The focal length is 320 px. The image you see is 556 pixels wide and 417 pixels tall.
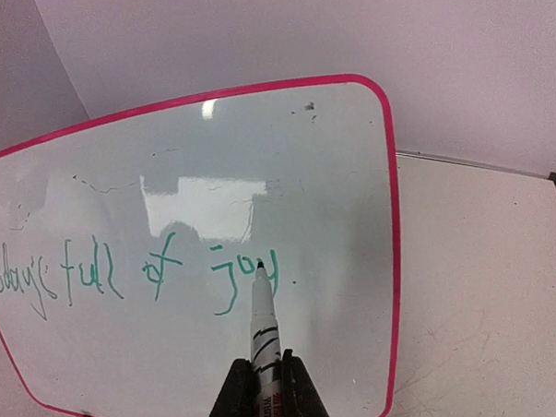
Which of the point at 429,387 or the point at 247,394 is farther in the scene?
the point at 429,387

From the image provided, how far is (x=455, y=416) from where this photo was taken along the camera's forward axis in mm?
252

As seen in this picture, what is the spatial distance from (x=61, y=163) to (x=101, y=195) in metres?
0.048

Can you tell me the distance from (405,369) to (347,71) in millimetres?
447

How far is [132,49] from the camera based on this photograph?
1.887 feet

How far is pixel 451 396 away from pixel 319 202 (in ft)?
0.872

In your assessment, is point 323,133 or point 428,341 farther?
point 428,341

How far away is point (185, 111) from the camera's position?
0.209m

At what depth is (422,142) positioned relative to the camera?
53.8 centimetres

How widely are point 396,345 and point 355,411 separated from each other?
0.267ft

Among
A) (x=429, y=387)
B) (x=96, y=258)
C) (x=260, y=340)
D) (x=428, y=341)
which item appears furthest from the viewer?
(x=428, y=341)

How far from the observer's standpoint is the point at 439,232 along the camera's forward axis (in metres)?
0.415

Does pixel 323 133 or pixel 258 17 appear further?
pixel 258 17

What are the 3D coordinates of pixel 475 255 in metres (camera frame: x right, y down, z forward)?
(0.273, 0.063, 0.379)

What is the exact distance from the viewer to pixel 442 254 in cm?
39.1

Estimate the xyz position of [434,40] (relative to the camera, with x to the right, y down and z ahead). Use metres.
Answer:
(0.237, -0.252, 0.393)

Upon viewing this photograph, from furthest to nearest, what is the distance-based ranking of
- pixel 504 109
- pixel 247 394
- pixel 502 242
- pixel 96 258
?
pixel 504 109 → pixel 502 242 → pixel 96 258 → pixel 247 394

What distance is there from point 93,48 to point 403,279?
786 millimetres

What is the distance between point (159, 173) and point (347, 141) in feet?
0.443

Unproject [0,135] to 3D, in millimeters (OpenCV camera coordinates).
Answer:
(-650, -177, 535)

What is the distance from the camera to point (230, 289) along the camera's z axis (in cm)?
23.3

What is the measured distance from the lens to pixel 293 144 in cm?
21.4

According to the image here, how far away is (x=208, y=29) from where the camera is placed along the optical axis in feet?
1.640
